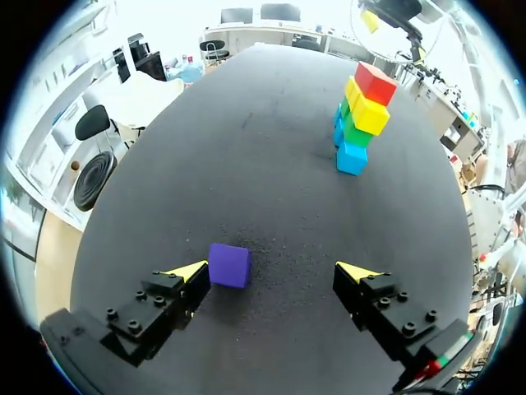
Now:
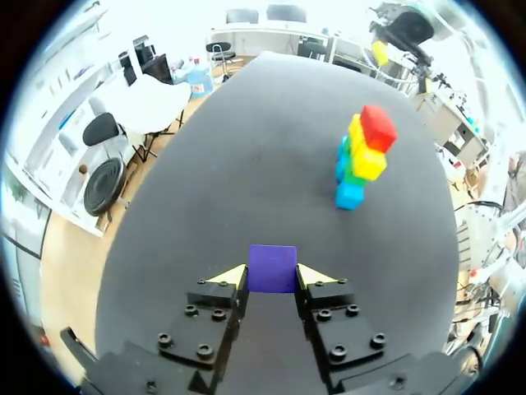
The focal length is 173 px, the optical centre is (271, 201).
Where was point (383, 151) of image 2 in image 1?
[384, 103]
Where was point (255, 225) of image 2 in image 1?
[244, 190]
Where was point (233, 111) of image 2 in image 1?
[223, 88]
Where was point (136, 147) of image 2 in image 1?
[129, 144]
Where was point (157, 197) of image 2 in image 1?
[139, 168]
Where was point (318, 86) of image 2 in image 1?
[311, 68]
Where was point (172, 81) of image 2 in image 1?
[165, 79]
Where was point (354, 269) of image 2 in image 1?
[366, 241]
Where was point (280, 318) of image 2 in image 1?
[278, 304]
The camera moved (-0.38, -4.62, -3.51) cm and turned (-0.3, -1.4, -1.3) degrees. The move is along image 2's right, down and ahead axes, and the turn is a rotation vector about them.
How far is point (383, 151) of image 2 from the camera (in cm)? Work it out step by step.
In image 1: (384, 103)
Lens distortion: too large to triangulate
Depth by eye ≈ 16.9 cm
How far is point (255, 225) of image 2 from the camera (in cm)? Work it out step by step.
In image 1: (244, 190)
Lens distortion: small
Corrected for the turn = (244, 190) rotated by (0.3, 1.4, 1.3) degrees = (249, 189)
Shift in y = 189 - 225 = -36 px
Pixels from centre = 189 - 201 = -12 px
Depth = (focal length · move down - pixels from centre · move ahead) / shift = (173 · (-4.62) - (-12) · (-3.51)) / (-36) = (-799.26 - 42.12) / (-36) = -841.38 / (-36) = 23.4 cm
